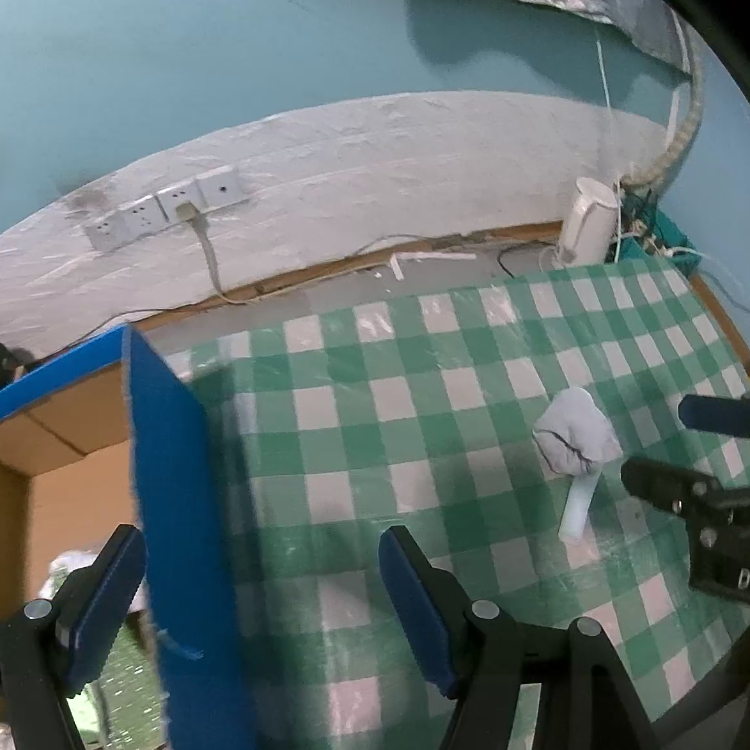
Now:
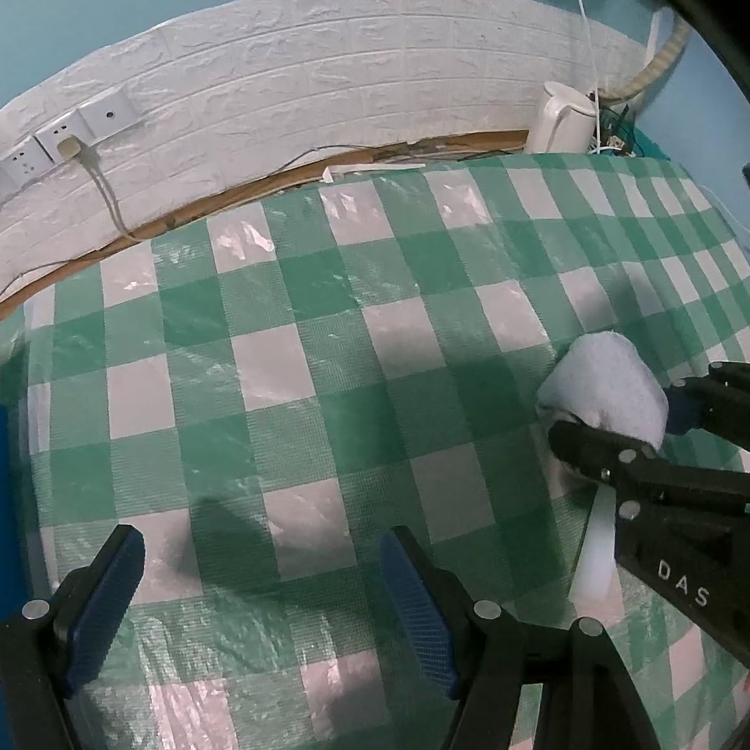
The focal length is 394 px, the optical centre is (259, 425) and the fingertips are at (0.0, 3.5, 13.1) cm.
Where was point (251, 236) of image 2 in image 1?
[380, 323]
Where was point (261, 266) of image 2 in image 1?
[386, 341]
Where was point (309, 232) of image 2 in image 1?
[412, 323]
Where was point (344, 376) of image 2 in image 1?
[431, 407]
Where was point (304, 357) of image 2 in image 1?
[409, 395]
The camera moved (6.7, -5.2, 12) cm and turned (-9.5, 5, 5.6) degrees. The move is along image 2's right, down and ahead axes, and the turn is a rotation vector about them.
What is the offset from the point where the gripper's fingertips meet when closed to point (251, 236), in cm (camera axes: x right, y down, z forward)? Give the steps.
Match in image 1: (380, 323)
Lens distortion: too large to triangulate
Depth ≈ 17.9 cm
Right of the camera ≈ -0.4 cm
Down from the camera ≈ -9.4 cm
From the fingertips = (right, down, depth) - fingertips = (-0.4, -9.4, 17.9) - (0.0, 3.5, 13.1) = (-0.4, -12.9, 4.8) cm
Between the fingers? no
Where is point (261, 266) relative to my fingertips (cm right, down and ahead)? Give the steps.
Match in image 1: (386, 341)
Lens distortion: too large to triangulate
Depth ≈ 17.7 cm
Right of the camera ≈ 0.1 cm
Down from the camera ≈ -7.6 cm
From the fingertips = (right, down, depth) - fingertips = (0.1, -7.6, 17.7) - (0.0, 3.5, 13.1) = (0.1, -11.1, 4.6) cm
Between the fingers? no
